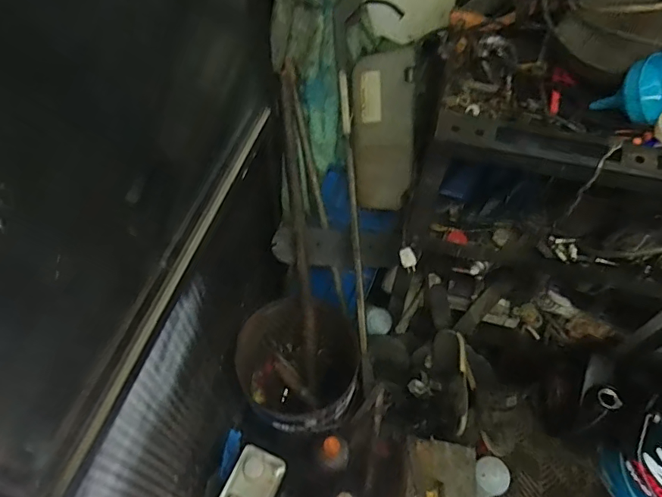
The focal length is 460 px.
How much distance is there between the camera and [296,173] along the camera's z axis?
1048mm

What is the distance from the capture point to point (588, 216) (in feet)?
3.266

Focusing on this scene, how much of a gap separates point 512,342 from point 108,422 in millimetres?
1076

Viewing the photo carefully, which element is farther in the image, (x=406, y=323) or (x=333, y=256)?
(x=406, y=323)

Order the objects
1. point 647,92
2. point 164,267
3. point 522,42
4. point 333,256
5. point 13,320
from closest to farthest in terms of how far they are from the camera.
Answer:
point 13,320, point 164,267, point 647,92, point 522,42, point 333,256

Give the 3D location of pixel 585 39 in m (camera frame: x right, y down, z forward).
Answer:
(0.436, -0.358, 0.782)

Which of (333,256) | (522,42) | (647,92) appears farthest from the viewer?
(333,256)

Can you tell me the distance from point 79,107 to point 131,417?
41.9 centimetres

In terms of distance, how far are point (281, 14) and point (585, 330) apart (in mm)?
1113

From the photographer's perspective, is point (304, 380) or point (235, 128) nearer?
point (235, 128)

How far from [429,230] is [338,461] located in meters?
0.595

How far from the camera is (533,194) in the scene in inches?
40.36

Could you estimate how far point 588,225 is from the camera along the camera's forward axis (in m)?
1.004

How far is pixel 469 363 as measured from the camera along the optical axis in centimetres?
119.3

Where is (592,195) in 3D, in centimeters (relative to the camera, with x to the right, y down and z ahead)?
(56.2, -11.3, 98.0)

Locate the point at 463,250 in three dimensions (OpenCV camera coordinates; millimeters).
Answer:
(308, 4, 1069)

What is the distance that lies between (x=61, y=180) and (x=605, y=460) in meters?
1.405

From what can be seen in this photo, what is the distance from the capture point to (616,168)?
2.318 feet

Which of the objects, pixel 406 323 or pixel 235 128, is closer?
pixel 235 128

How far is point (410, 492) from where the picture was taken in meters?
1.043

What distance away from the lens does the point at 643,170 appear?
699 mm

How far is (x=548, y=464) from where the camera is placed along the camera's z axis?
1.254m

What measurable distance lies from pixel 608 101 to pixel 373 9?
1.805 feet
